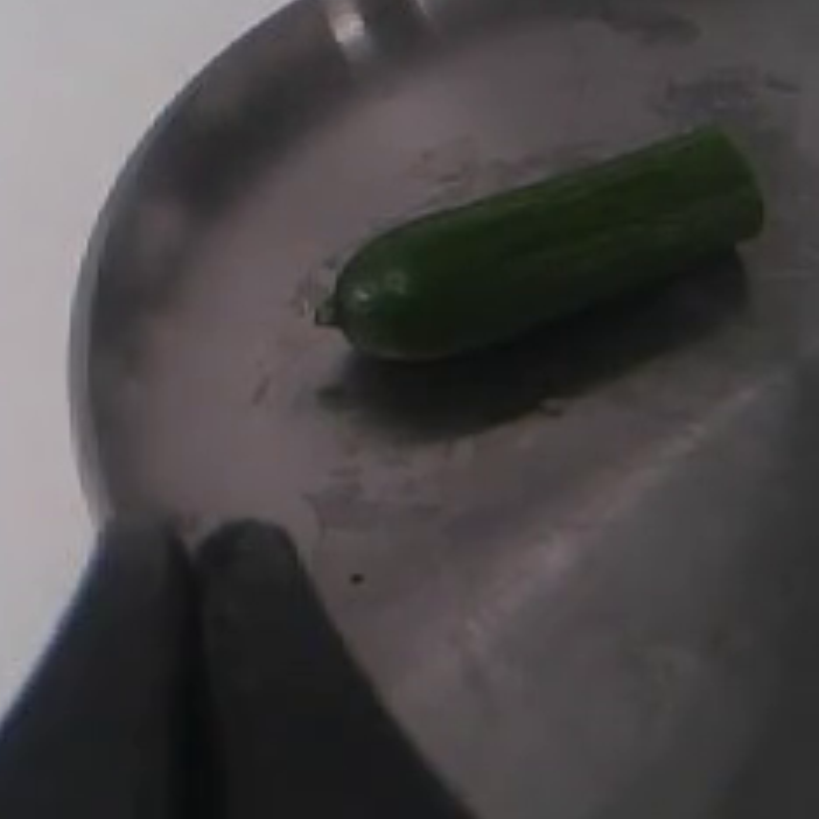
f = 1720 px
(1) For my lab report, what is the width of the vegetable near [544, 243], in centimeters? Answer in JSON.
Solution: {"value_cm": 2.5}
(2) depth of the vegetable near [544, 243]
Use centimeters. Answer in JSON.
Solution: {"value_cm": 30.6}
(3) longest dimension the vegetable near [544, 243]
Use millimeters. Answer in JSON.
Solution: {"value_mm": 86}
